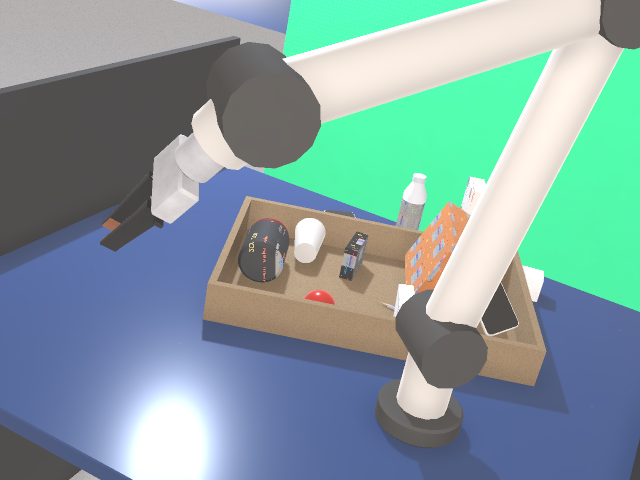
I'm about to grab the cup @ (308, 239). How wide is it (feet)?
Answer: About 0.2 feet.
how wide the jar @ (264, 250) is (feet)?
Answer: About 0.3 feet.
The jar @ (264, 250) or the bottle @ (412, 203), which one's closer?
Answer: The jar.
